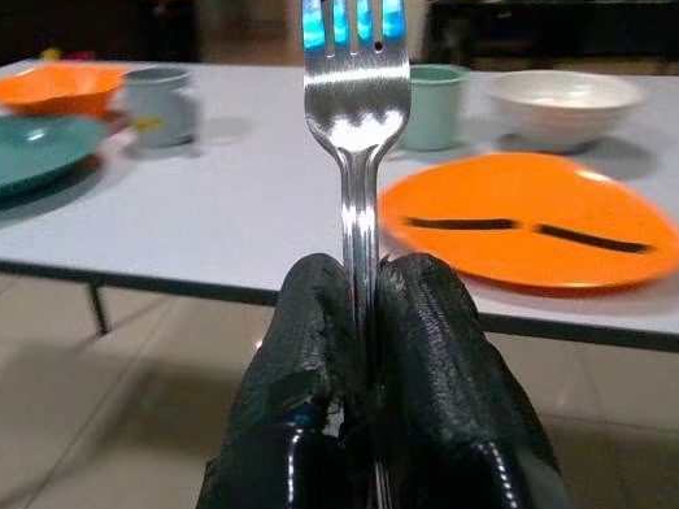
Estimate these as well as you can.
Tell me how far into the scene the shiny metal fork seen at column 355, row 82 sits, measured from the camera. 11.4 centimeters.
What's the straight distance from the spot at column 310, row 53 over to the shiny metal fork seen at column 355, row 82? 1.2 centimeters.
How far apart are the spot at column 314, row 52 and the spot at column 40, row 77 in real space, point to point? 73.1 centimeters.
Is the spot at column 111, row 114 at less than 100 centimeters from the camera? Yes.
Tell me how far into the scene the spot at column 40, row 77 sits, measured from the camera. 69.3 centimeters.
